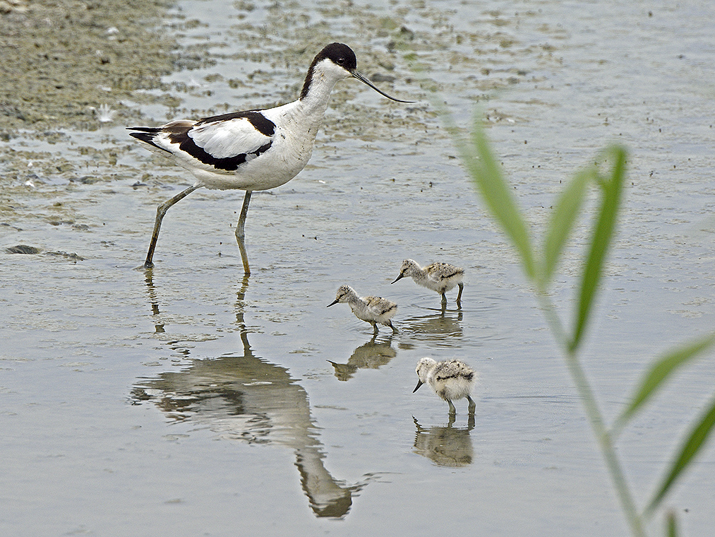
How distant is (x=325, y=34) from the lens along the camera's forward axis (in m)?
31.2

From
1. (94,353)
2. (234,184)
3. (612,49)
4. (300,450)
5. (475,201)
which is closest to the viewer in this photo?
(300,450)

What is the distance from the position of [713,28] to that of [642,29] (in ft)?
3.81

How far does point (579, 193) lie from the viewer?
262cm

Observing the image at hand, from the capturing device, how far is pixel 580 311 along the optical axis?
268cm

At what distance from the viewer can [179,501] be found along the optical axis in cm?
929

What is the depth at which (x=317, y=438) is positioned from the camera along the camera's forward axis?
10.6 m

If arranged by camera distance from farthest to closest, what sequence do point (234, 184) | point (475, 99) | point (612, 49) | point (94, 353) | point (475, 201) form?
point (612, 49) > point (475, 99) > point (475, 201) > point (234, 184) > point (94, 353)

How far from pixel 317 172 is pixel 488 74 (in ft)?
23.5

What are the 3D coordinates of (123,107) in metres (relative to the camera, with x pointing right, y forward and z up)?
(-2.82, 23.78, 1.94)

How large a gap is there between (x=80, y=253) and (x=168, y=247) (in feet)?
3.31

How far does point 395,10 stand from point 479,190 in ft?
106

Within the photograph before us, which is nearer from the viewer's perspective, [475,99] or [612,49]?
[475,99]

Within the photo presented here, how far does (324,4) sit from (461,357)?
23.2 metres

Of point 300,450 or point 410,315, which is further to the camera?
point 410,315

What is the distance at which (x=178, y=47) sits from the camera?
29.0m

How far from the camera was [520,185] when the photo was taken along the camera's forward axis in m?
20.4

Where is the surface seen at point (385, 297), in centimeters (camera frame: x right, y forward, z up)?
(21, 1527, -23)

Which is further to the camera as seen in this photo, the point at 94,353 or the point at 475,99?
the point at 475,99

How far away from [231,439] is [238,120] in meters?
5.92

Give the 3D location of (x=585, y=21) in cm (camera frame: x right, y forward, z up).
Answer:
(394, 3403, 427)

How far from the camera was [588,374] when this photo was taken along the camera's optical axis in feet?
40.5

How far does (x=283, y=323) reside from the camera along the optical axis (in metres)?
14.3
